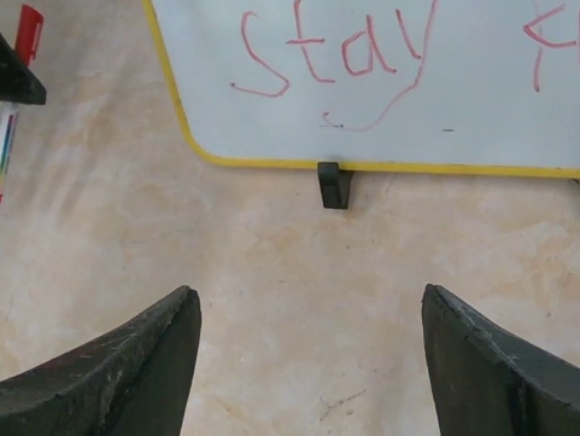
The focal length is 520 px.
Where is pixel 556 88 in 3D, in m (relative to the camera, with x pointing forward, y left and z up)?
(0.258, -0.137, 0.066)

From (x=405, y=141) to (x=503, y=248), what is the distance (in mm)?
87

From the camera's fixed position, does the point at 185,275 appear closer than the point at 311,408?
No

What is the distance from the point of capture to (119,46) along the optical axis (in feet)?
1.496

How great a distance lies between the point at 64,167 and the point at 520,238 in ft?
1.136

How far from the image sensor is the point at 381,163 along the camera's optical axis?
0.318 metres

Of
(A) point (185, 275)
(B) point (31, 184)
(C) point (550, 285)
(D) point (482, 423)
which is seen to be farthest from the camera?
(B) point (31, 184)

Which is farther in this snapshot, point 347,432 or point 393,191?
point 393,191

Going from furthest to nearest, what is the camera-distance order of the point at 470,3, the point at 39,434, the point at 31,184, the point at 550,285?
1. the point at 31,184
2. the point at 550,285
3. the point at 470,3
4. the point at 39,434

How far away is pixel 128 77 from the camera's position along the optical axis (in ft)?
1.448

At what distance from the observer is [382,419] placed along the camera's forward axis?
29.6 centimetres

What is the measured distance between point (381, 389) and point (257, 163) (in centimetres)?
16.4

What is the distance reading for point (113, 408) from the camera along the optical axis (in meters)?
0.084

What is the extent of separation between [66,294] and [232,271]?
0.129 m

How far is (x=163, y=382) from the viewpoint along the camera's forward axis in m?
0.108

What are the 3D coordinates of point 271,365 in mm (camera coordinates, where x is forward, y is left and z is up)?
(326, 11, -92)

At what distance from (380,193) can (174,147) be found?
6.46 inches

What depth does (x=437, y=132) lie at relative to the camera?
0.294 meters

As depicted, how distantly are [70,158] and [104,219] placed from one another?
0.222ft

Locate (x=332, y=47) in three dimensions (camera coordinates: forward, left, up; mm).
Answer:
(287, -24, 93)

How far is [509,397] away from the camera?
78 millimetres

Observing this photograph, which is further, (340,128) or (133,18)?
(133,18)

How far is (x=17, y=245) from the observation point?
0.417 meters
